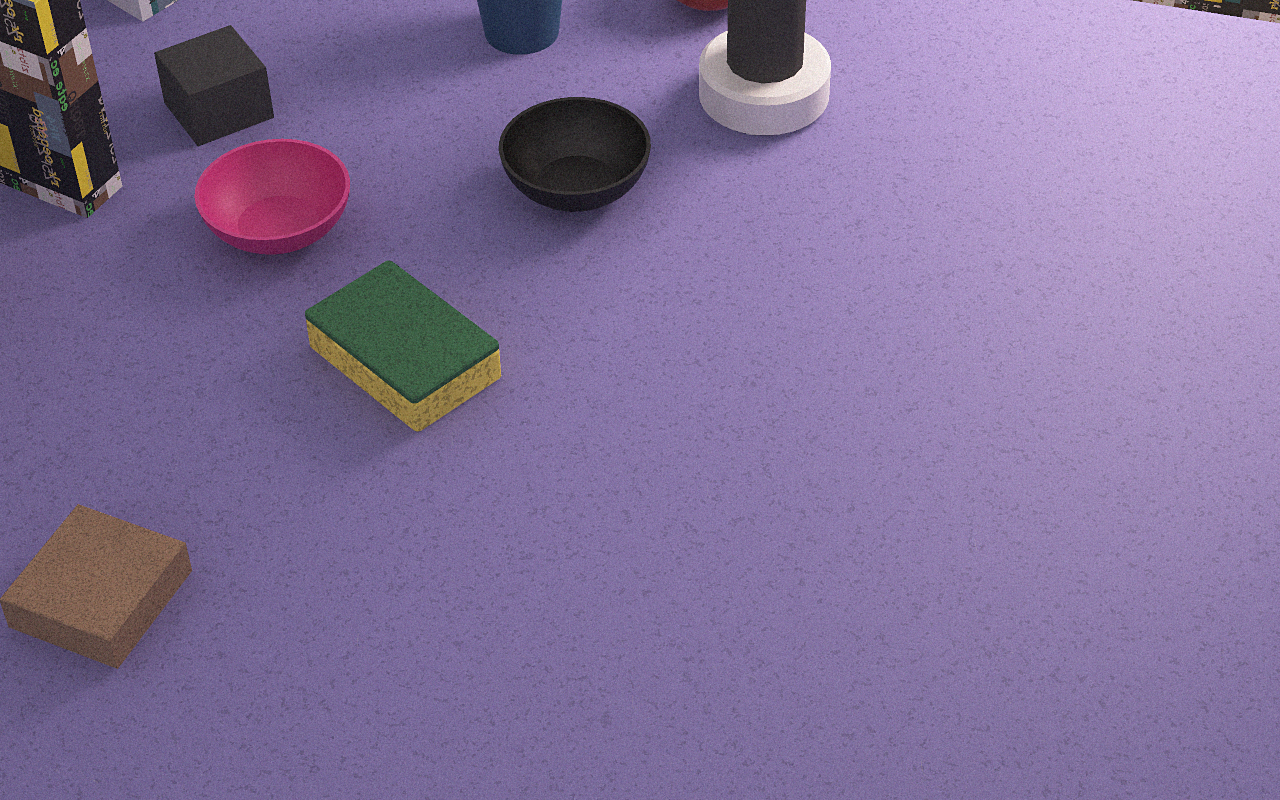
Find the distance between the box at (214, 85) and the camera. Answer in m. Roughly is fine.
1.6
What's the depth of point (83, 61) in this frame? Answer in m. Roughly is fine.
1.5
Can you estimate how far the sponge at (403, 345) is from the box at (214, 85)? Answer in m. Roughly is fine.
0.3
What is the distance between point (213, 660) and the bowl at (575, 152), measured point to point? Answer in m. Roughly is fine.
0.5
